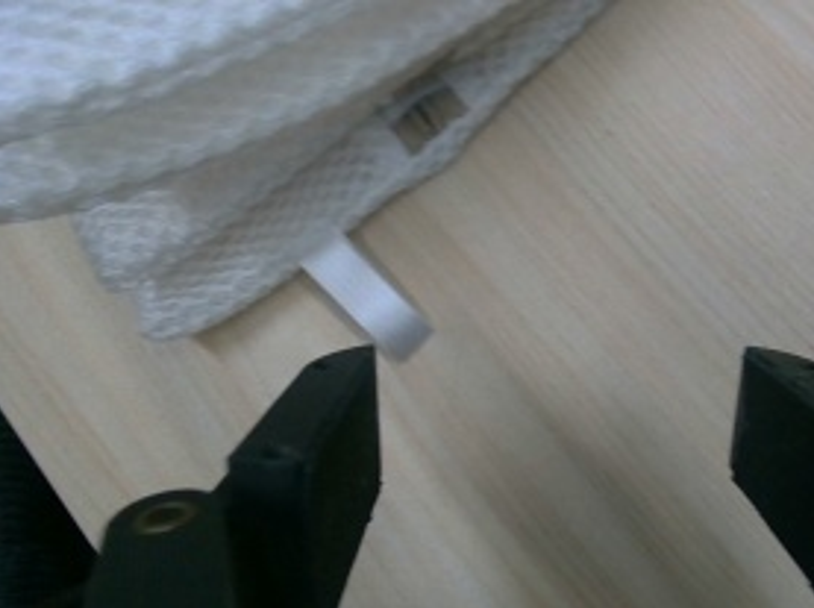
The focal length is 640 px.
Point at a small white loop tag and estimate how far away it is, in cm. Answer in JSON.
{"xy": [354, 283], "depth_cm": 14.5}
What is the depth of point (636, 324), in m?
0.138
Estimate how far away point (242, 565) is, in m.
0.069
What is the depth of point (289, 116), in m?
0.118
